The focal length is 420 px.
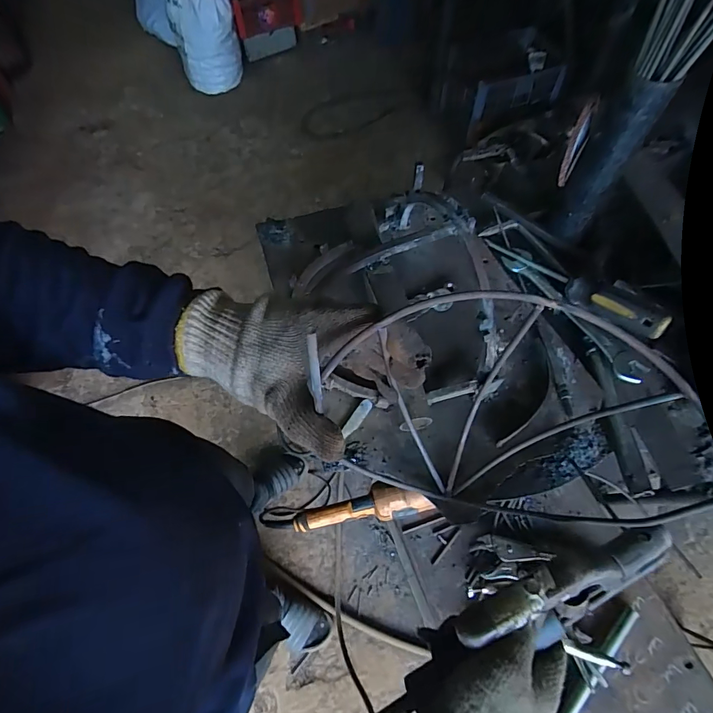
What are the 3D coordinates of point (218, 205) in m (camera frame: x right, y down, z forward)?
(-0.572, -0.626, 1.732)

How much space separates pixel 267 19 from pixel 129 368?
8.234ft

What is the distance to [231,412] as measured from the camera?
133.4 cm

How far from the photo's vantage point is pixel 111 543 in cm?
22.9

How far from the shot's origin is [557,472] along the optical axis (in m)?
0.427

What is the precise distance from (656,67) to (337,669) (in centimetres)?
125.1

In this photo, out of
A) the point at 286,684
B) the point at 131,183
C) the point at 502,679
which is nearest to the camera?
the point at 502,679

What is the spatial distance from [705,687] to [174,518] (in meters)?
0.751

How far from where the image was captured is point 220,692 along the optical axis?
350 mm

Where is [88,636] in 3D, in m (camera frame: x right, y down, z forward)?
(-0.130, 0.136, 0.203)

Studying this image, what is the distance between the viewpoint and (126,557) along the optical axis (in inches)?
9.14

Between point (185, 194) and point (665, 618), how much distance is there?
6.941ft

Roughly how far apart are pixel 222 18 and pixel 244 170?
2.259 feet

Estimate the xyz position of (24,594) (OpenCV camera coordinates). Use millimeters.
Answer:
(-151, 108, 190)

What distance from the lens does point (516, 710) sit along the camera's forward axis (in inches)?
10.69

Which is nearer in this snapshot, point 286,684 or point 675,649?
point 675,649

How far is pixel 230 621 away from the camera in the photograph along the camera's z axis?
0.306 m

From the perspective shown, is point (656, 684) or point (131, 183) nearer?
point (656, 684)

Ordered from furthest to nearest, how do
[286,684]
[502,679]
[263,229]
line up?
[286,684], [263,229], [502,679]

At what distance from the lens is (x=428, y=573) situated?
25.59 inches

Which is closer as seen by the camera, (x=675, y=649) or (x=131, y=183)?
(x=675, y=649)

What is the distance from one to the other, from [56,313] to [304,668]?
109.1 centimetres

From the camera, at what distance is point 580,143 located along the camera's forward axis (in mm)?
481
